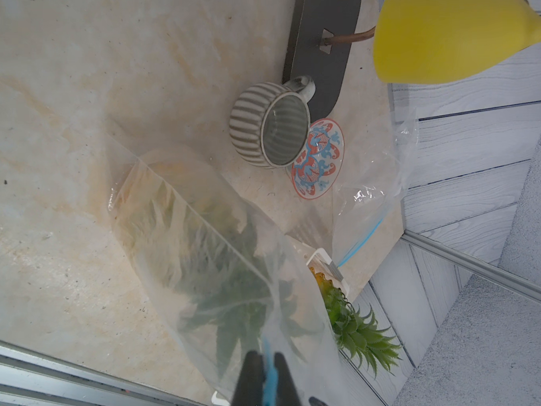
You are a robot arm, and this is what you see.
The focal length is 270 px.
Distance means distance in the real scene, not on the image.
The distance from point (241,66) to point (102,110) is 18 centimeters.
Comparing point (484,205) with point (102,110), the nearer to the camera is point (102,110).
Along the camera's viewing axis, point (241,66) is 35 centimeters out.
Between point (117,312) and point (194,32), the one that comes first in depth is point (194,32).
